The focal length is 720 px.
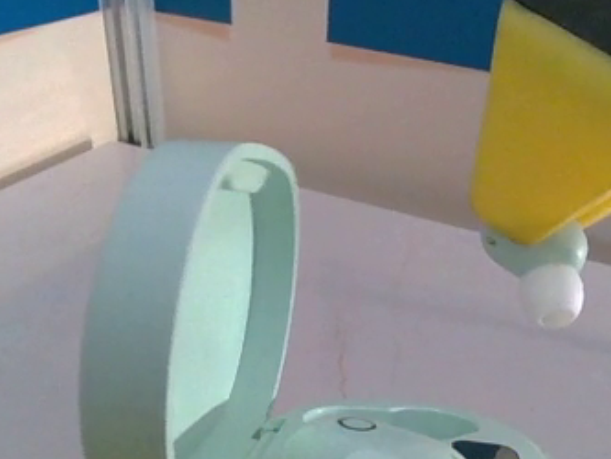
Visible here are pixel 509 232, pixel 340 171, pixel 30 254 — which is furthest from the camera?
pixel 340 171

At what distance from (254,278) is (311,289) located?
463 millimetres

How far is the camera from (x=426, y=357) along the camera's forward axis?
1.612 feet

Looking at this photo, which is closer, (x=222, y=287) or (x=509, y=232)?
(x=222, y=287)

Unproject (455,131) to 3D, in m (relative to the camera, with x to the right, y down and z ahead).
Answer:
(0.150, -0.097, 0.713)

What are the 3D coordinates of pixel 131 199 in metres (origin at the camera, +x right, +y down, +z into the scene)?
(-0.015, -0.002, 0.065)

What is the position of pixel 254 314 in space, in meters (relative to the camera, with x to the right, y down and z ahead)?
(-0.007, 0.013, 0.109)

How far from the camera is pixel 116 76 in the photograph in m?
0.852

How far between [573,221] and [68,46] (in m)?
0.748

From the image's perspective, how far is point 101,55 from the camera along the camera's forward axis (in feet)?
2.746

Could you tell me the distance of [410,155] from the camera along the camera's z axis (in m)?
0.747

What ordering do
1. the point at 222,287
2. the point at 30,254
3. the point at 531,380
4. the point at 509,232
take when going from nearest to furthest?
the point at 222,287 → the point at 509,232 → the point at 531,380 → the point at 30,254

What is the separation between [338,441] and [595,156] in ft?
0.219

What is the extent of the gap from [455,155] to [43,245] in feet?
1.278

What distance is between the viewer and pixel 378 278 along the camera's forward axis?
58.4cm

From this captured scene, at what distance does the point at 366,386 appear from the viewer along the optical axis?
1.520ft

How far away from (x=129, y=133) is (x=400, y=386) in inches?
21.28

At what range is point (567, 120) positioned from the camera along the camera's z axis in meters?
0.112

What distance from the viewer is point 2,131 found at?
73.6cm

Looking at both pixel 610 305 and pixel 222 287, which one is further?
pixel 610 305

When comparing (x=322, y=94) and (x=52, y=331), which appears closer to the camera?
(x=52, y=331)

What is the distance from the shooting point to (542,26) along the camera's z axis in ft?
0.358

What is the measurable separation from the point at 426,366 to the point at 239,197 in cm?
40.8
